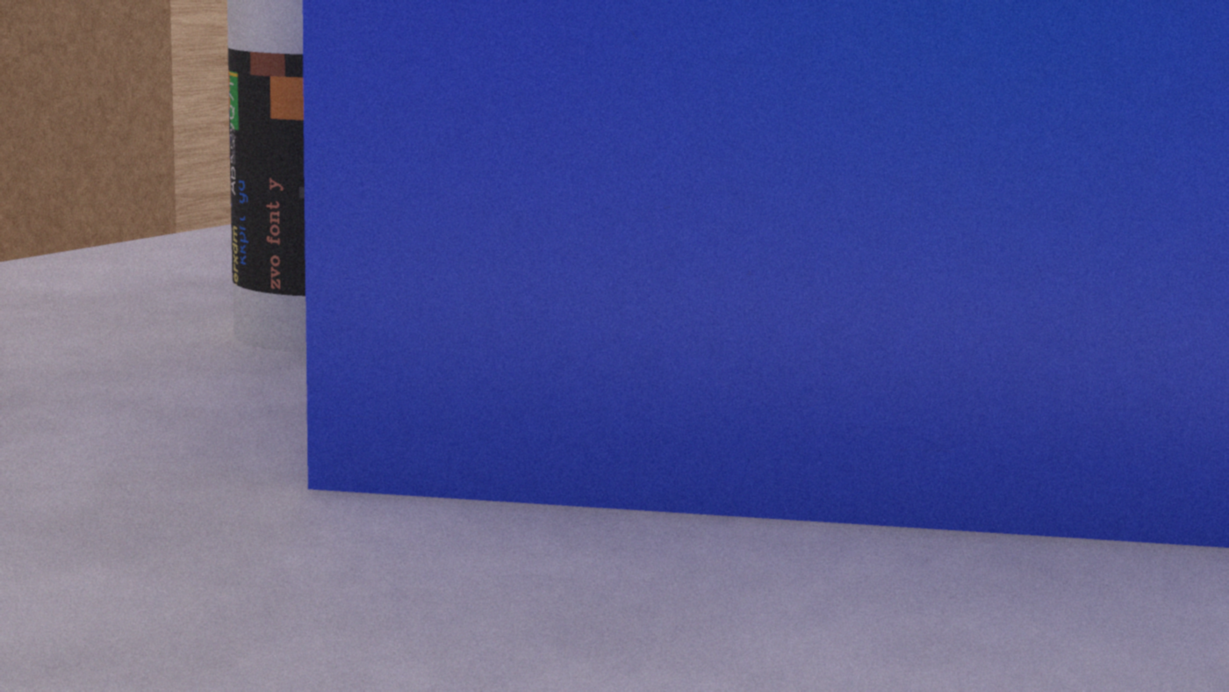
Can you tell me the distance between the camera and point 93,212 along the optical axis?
2.604 metres

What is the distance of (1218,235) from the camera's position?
34.8 centimetres

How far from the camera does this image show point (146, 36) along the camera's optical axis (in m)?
2.494

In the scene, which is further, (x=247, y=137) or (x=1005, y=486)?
(x=247, y=137)

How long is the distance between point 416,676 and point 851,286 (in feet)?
0.387

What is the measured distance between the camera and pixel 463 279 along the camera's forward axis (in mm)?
369

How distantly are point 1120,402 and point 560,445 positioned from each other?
0.106 meters

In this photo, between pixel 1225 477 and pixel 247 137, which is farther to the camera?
pixel 247 137

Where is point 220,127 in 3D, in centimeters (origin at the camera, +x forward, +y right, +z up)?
(256.6, -52.4, 29.1)

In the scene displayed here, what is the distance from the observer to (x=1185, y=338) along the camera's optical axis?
353 millimetres

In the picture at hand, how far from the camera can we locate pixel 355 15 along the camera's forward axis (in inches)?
14.22

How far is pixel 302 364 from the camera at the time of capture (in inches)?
19.26

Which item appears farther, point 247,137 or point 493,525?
point 247,137

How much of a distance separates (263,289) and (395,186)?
14.5 centimetres

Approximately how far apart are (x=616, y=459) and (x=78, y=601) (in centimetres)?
10.6

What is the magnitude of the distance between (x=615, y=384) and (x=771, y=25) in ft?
0.243

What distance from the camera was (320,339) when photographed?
37.6 cm

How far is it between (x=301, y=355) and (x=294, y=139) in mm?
56

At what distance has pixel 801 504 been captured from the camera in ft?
1.212

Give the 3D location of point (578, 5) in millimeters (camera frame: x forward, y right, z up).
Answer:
(355, -7, 63)

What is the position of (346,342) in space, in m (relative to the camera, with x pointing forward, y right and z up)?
(0.375, -0.052, 0.001)
